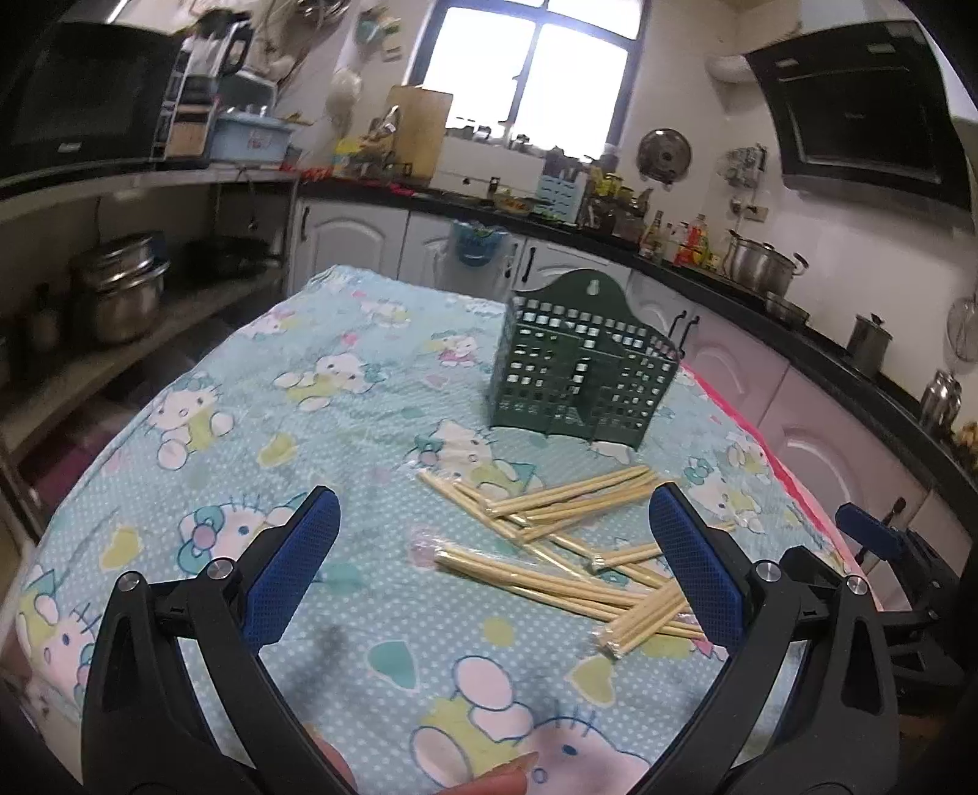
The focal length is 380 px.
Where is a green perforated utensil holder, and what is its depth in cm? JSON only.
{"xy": [579, 368], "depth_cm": 35.3}
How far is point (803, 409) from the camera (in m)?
0.498
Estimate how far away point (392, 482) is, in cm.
26.2
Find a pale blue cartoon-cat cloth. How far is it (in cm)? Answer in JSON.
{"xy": [433, 677], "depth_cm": 14.5}
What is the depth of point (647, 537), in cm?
27.0
